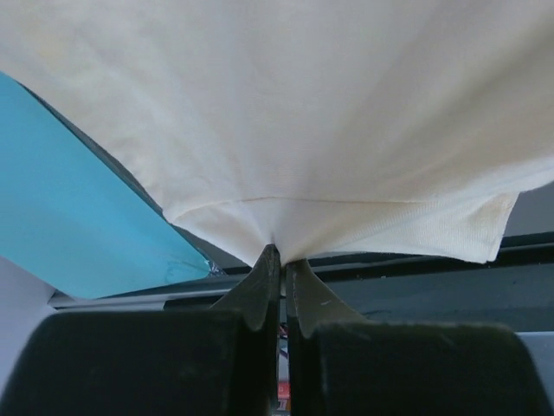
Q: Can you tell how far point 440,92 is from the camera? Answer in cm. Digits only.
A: 17.2
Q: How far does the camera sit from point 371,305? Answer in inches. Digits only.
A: 14.3
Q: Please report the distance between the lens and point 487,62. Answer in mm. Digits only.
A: 161
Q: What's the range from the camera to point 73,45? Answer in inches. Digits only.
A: 7.8
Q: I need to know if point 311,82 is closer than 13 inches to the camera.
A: yes
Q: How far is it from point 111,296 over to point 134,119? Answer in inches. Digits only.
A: 13.0
